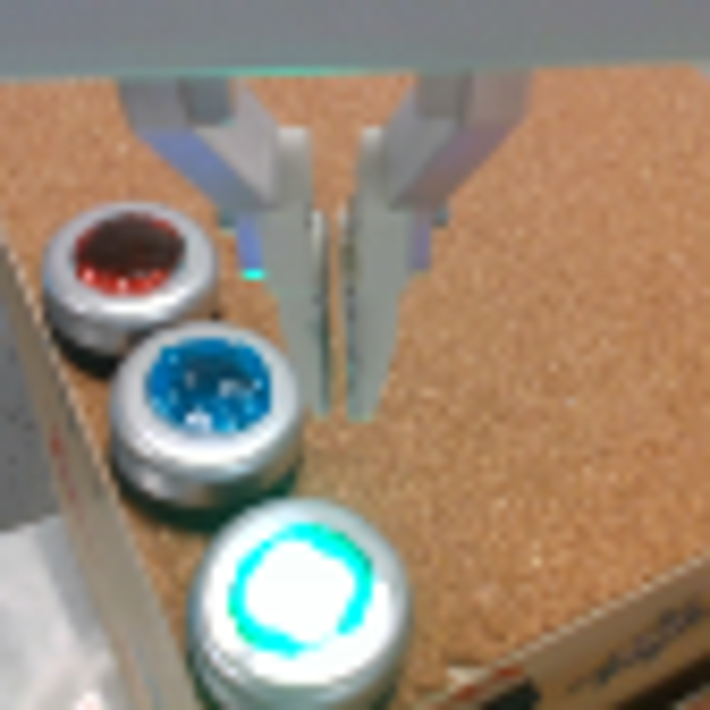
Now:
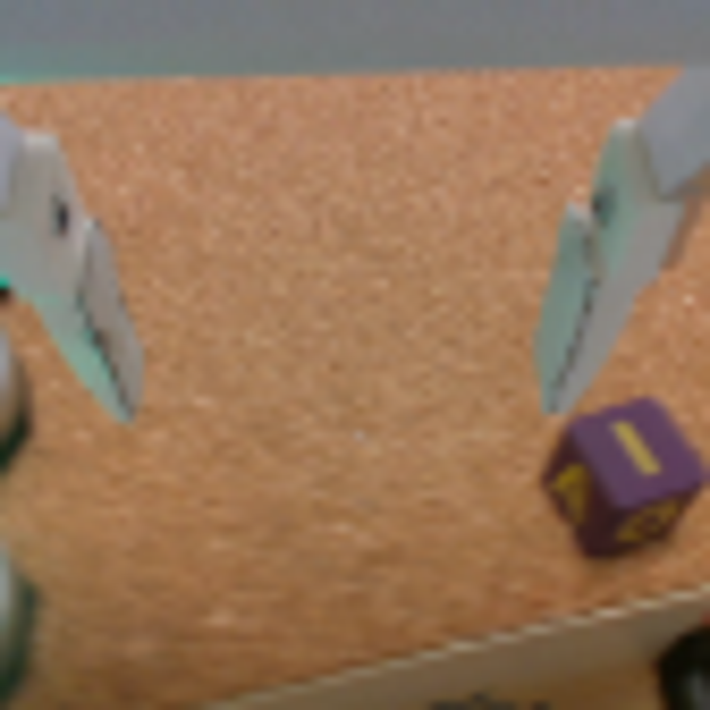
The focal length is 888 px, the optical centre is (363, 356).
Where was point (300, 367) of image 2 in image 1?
[490, 349]
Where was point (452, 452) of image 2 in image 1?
[641, 398]
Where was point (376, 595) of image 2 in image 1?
[635, 520]
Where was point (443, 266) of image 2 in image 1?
[566, 248]
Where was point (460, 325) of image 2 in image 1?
[601, 295]
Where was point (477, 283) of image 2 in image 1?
[599, 258]
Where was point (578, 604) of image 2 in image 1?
out of view
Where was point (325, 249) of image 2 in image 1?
[464, 247]
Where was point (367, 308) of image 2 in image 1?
[522, 292]
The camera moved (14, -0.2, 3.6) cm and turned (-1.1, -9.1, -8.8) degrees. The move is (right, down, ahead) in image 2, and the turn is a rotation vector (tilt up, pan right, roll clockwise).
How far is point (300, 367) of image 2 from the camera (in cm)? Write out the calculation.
Match in image 1: (490, 349)
Lens distortion: small
With the camera's turn undone = (490, 349) rotated by (1.1, 9.1, 8.8) degrees = (639, 363)
Parallax in x = 639 - 300 = 339 px
Pixels from centre = 639 - 363 = 276 px
Depth = (focal length · move right - pixels from centre · move ahead) / parallax = (888 · 14 - 276 · 3.6) / 339 = (12432 - 993.6) / 339 = 11438.4 / 339 = 33.7 cm
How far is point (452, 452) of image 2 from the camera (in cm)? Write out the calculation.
Match in image 1: (641, 398)
Lens distortion: small
With the camera's turn undone = (641, 398) rotated by (1.1, 9.1, 8.8) degrees = (795, 439)
Parallax in x = 795 - 452 = 343 px
Pixels from centre = 795 - 363 = 432 px
Depth = (focal length · move right - pixels from centre · move ahead) / parallax = (888 · 14 - 432 · 3.6) / 343 = (12432 - 1555.2) / 343 = 10876.8 / 343 = 31.7 cm
